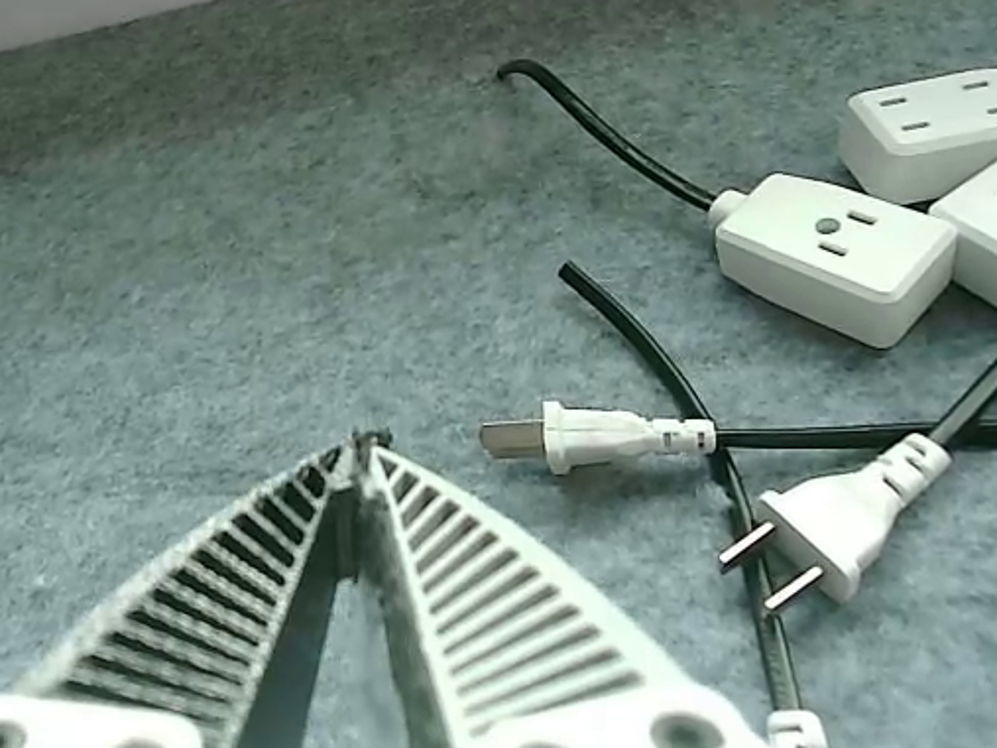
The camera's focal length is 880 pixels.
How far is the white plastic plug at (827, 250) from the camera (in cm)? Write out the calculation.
Actual span ≈ 3.4 cm
Endpoints: (807, 317), (847, 189)
Span in the image = √((847 − 807)² + (317 − 189)²) = 134 px
Depth = focal length × actual span ÷ span in the image = 880 × 3.4 ÷ 134 = 22.3 cm
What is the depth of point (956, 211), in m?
0.21
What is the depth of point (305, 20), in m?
0.42
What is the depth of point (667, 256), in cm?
25.4
